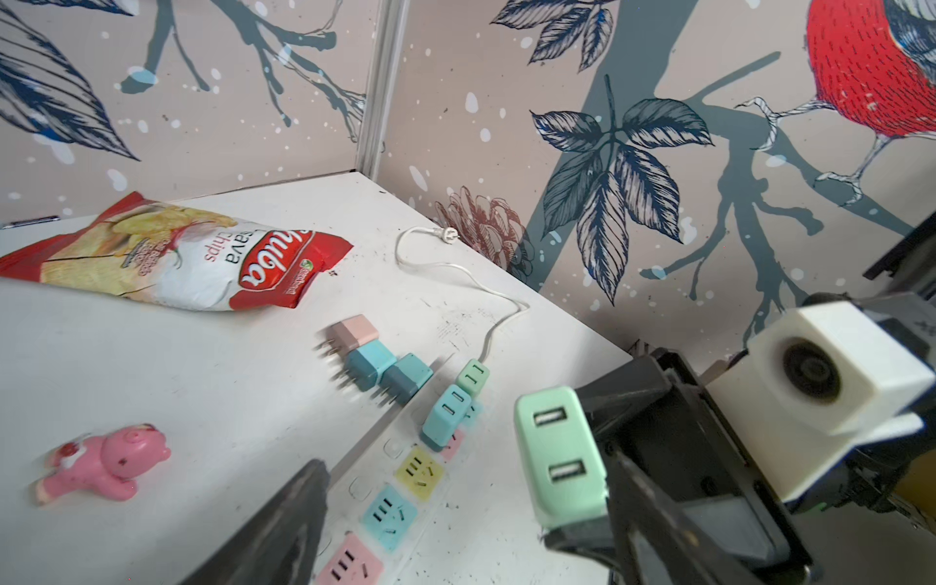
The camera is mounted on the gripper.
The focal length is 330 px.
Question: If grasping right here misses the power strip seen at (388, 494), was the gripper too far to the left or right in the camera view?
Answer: right

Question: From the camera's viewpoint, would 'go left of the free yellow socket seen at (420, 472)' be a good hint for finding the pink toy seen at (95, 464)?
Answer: yes

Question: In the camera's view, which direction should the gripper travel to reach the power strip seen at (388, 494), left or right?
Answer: left

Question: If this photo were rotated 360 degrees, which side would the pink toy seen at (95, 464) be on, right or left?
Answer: left

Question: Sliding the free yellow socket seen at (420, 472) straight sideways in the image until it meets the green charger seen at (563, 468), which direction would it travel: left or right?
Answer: right

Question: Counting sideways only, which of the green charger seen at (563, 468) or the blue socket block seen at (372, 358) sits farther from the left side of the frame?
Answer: the green charger

